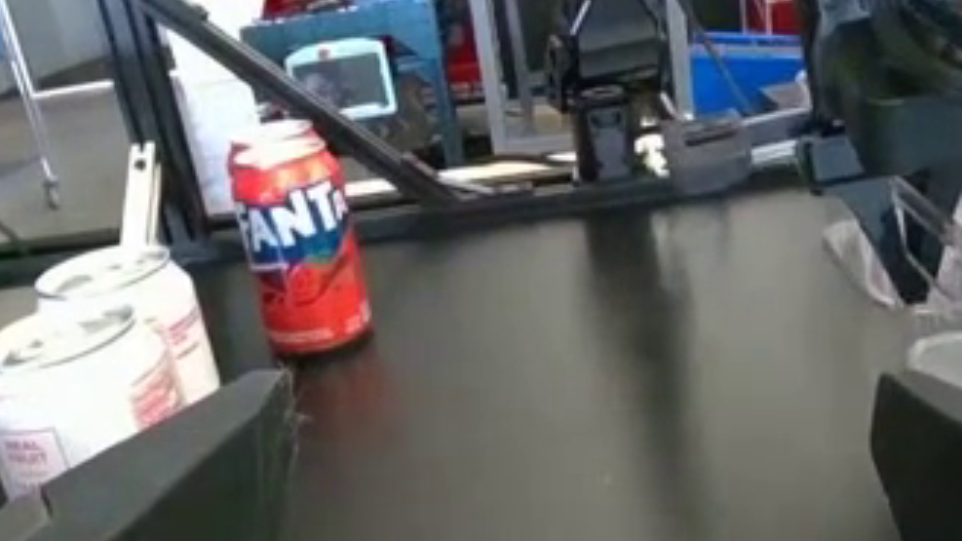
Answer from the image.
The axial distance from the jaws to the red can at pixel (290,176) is 419 millimetres.
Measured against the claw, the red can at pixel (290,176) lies left.
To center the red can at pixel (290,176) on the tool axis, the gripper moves 130 millimetres to the left and 99 millimetres down.
